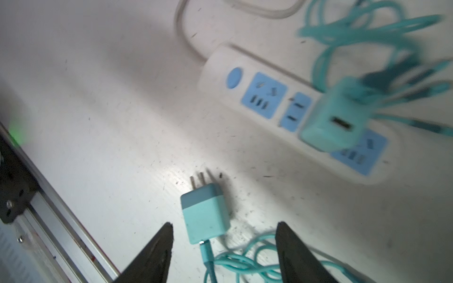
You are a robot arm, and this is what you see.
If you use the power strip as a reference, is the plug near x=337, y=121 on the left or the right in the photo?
Right
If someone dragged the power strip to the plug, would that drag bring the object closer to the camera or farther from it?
Closer
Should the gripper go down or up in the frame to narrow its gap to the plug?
Up
